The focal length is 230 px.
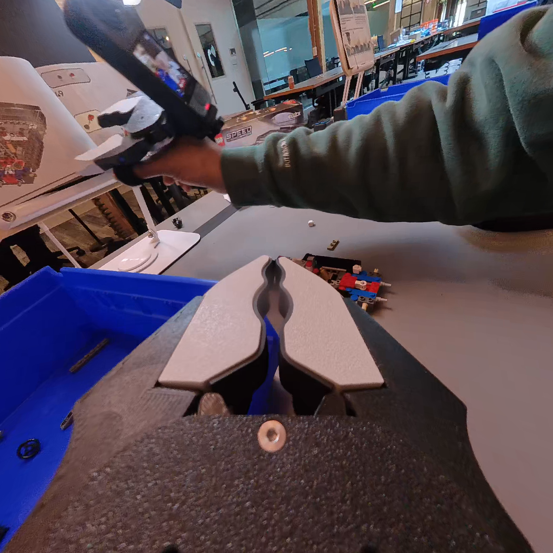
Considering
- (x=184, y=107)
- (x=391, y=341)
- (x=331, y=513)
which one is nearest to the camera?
(x=331, y=513)

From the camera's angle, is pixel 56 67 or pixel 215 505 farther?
pixel 56 67

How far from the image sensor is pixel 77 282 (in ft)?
0.870

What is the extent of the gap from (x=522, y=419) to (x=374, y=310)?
0.124m

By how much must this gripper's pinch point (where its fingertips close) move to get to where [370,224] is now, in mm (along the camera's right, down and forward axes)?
(151, -73, 225)

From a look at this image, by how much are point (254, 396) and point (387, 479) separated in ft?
0.443

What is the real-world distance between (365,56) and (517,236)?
1172mm

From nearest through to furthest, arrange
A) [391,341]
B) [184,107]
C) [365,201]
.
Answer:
[391,341] < [184,107] < [365,201]

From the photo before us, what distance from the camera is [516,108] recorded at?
0.573 feet

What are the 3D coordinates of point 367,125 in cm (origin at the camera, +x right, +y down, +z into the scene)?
(9.3, -15.4, 23.7)

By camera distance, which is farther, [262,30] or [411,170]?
[262,30]

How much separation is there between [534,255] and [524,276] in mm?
39

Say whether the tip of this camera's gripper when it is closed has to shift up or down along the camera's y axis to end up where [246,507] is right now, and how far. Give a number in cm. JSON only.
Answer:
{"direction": "down", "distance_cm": 4.9}

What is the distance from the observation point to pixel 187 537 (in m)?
0.037

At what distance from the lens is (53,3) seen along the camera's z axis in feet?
1.004

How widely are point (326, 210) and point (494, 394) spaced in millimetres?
228

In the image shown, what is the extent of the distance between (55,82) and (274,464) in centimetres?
47.9

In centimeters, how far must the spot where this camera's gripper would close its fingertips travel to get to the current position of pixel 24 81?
37.6

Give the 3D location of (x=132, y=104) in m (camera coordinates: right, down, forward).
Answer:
(-0.171, -0.206, 0.277)

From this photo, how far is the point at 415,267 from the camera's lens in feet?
0.908

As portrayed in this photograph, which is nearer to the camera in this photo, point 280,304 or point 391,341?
point 391,341

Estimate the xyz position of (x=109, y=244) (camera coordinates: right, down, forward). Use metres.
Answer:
(-1.425, -0.270, 1.984)

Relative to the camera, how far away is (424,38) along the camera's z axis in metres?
4.622

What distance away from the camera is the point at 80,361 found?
0.280 meters

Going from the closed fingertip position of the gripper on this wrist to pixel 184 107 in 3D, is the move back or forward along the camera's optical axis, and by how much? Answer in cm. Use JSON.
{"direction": "forward", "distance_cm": 7.9}

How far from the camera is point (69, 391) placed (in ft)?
0.843

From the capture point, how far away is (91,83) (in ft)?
1.071
